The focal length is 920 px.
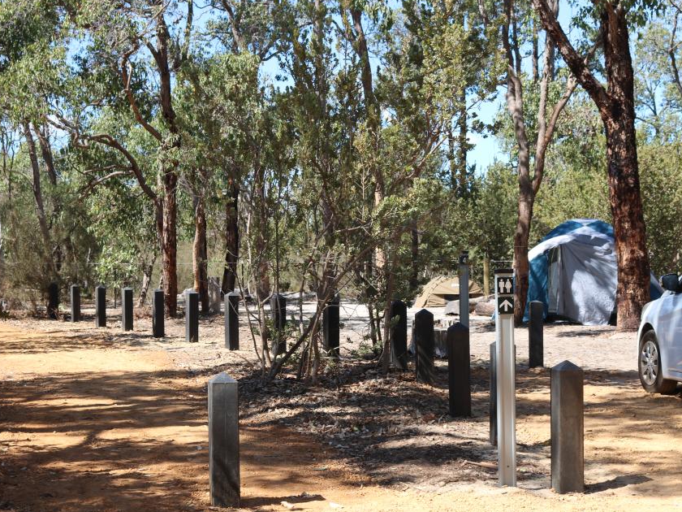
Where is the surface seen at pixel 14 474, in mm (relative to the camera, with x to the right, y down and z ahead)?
(-2605, 1738, 7231)

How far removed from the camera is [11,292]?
24679mm

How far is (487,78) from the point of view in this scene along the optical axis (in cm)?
1066

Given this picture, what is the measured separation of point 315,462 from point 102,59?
52.9 feet

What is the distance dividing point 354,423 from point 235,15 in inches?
644

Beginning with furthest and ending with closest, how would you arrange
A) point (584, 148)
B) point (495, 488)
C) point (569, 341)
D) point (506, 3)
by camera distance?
point (584, 148)
point (506, 3)
point (569, 341)
point (495, 488)

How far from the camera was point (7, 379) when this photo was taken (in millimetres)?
12551

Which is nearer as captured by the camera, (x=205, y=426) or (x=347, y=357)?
(x=205, y=426)

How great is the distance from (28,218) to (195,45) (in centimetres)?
780

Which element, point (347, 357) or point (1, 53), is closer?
point (347, 357)

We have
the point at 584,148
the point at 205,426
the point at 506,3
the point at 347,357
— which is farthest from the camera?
the point at 584,148

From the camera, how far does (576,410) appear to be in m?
6.46

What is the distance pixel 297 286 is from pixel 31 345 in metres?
7.38

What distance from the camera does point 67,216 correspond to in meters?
28.9

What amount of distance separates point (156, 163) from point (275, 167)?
14263mm

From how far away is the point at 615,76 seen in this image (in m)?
17.4

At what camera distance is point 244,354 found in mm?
14773

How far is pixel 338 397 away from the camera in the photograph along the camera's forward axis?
10.3 meters

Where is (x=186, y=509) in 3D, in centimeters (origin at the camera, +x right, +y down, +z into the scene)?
(-108, 177, 636)

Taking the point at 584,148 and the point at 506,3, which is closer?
the point at 506,3

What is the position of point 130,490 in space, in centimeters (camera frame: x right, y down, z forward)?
(-158, 176, 683)

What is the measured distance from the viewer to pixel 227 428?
6431 millimetres

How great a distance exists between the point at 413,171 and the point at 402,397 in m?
2.61
